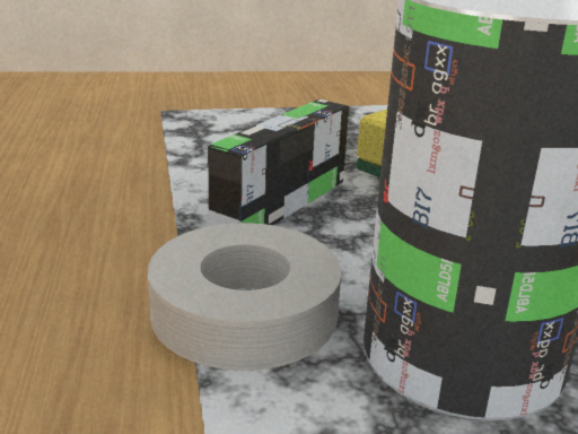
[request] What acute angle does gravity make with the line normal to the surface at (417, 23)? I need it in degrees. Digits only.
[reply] 90
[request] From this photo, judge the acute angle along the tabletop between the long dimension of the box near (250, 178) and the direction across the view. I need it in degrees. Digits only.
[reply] 56
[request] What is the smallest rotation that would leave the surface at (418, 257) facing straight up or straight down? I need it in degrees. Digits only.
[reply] 90
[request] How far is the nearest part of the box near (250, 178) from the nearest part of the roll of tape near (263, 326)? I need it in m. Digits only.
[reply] 0.016
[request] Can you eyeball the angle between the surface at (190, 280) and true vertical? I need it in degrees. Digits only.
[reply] 90
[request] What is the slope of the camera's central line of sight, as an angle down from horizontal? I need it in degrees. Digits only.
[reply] 26
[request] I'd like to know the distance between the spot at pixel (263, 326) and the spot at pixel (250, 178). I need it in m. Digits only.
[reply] 0.088
